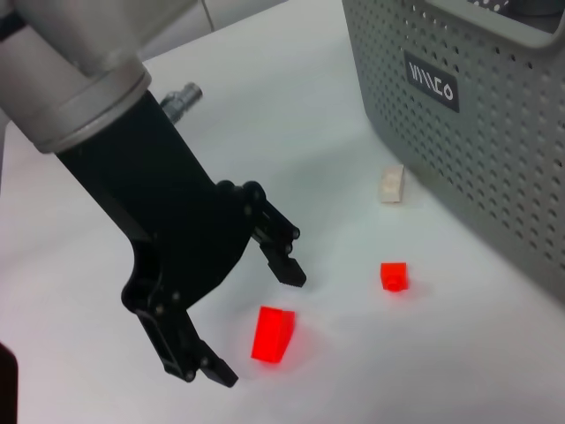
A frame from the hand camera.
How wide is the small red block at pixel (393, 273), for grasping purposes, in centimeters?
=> Somewhere near 1.6 cm.
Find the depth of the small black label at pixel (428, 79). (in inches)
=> 12.3 in, roughly.
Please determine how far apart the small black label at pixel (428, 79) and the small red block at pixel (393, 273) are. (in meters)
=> Around 0.118 m.
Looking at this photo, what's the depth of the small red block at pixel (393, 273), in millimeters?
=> It's about 333 mm away.
